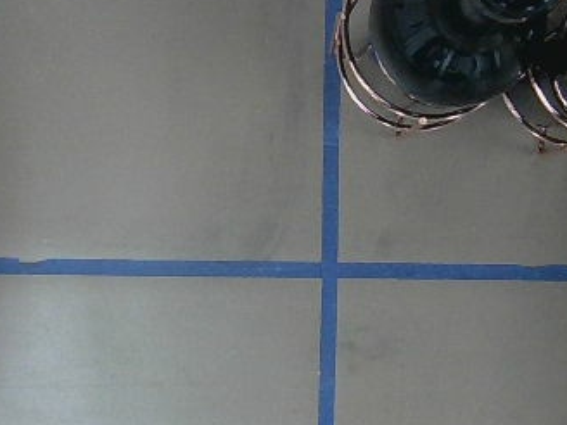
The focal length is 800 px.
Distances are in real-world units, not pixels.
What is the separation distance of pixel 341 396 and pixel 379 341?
1.66 inches

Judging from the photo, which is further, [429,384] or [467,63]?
[429,384]

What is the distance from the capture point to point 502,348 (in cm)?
48.6

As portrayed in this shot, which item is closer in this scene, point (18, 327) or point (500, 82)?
point (500, 82)

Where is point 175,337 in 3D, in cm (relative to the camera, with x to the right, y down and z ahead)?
(-6.7, 7.8, 49.3)

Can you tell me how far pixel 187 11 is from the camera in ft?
1.613

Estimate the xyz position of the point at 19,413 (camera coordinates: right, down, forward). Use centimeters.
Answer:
(-16.4, 12.6, 49.7)

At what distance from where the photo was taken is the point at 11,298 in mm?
497

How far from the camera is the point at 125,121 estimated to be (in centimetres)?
49.3

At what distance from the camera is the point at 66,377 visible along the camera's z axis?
0.496 m

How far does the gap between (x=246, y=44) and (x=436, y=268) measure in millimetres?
178

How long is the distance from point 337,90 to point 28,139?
18.9cm

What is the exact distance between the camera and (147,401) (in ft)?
1.621

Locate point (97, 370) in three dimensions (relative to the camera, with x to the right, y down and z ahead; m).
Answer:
(-0.115, 0.098, 0.495)

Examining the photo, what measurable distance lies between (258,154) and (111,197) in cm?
9.3

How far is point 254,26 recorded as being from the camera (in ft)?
1.608

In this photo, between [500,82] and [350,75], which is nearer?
[500,82]

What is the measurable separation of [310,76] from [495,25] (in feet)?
0.696

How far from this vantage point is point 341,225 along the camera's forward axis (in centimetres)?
48.9

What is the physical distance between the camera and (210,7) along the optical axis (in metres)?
0.491

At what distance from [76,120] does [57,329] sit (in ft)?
0.421
